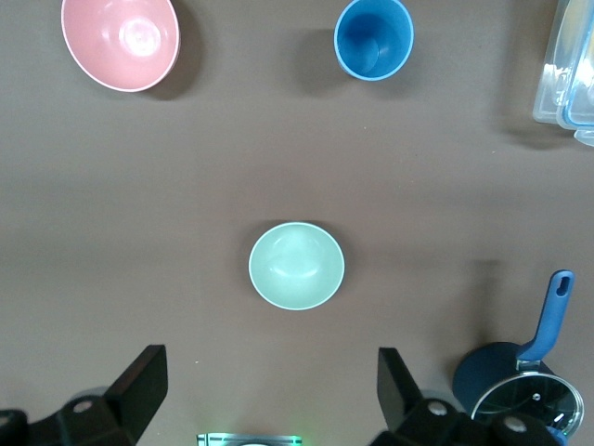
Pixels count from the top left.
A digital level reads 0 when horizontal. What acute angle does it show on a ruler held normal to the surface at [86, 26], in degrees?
About 44°

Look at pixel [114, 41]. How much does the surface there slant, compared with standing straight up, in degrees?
About 68°

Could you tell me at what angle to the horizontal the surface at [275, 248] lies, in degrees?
About 18°

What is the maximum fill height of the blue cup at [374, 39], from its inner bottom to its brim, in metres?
About 0.100 m

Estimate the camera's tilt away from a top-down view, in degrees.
About 17°

